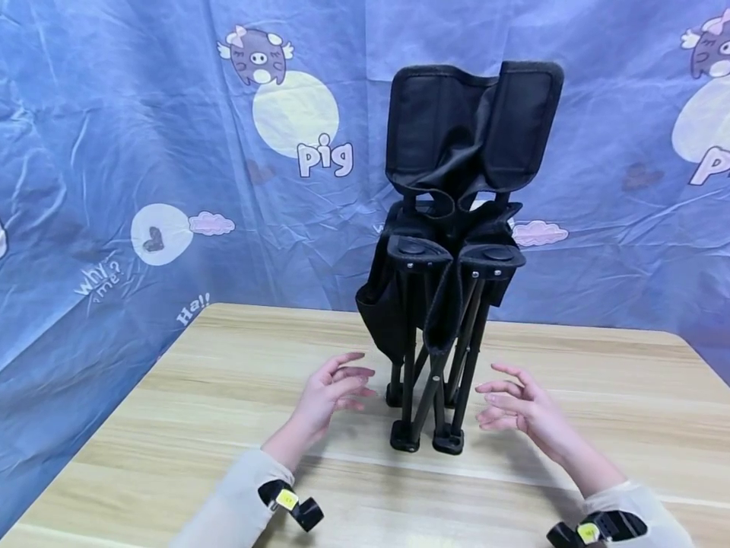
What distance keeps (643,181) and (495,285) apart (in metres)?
0.391

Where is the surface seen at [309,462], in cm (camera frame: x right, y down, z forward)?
(-7.9, 29.4, 49.4)

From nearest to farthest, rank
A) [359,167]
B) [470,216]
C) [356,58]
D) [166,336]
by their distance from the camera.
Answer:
[470,216]
[356,58]
[359,167]
[166,336]

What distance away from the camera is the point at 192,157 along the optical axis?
0.600 meters

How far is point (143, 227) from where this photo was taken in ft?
2.019

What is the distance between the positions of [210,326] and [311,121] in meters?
0.496

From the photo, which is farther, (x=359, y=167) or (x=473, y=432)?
(x=359, y=167)

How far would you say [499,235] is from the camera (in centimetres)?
36.6

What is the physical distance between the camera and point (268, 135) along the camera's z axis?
574 millimetres

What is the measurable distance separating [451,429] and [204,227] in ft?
1.951

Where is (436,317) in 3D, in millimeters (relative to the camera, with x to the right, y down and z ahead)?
(67, 46, 336)

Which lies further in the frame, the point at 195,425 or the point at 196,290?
the point at 196,290

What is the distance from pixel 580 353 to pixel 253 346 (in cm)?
59.7

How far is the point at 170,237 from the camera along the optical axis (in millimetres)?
670

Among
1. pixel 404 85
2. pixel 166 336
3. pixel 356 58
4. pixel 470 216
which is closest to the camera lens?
pixel 404 85

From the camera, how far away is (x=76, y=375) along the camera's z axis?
1.675 ft

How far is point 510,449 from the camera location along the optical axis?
0.513m

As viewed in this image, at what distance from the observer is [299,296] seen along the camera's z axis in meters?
0.788

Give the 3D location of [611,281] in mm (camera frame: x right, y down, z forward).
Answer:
(460, 15, 680)

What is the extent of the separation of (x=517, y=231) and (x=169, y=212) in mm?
648

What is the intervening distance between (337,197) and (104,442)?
56.8cm

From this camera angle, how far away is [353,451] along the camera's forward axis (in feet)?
1.662
